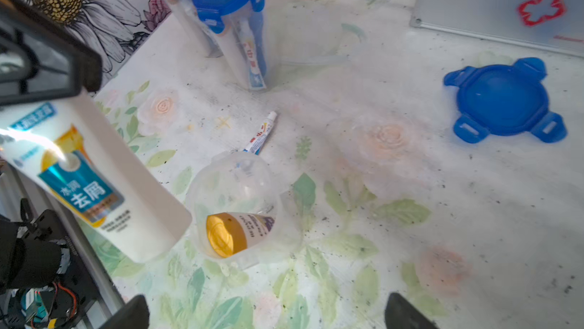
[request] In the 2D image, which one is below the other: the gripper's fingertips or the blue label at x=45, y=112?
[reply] the gripper's fingertips
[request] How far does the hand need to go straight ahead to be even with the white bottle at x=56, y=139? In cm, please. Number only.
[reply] 2.4
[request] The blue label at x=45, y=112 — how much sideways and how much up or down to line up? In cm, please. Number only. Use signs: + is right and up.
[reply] [-8.2, +6.5]
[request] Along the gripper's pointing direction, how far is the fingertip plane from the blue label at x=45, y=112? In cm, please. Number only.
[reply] 2.5
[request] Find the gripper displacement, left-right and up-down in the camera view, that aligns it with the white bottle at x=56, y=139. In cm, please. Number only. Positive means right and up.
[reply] [-8.1, +5.5]
